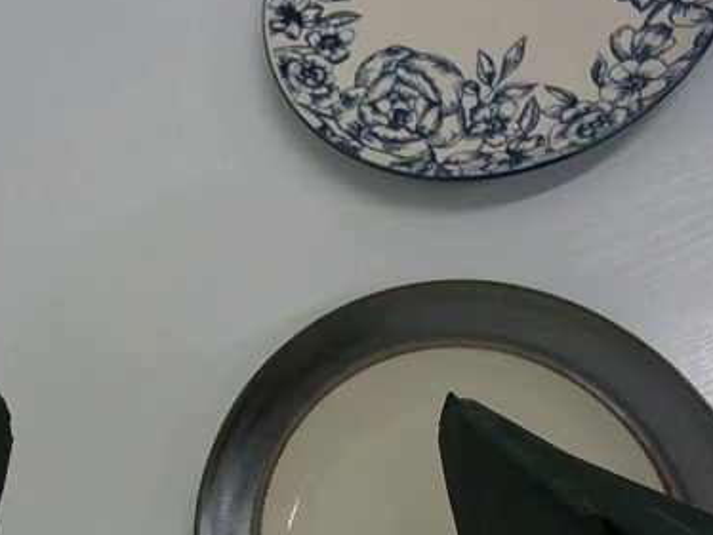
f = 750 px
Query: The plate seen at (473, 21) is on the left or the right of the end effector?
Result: right
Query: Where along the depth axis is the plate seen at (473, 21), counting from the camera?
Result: approximately 36.5 centimetres
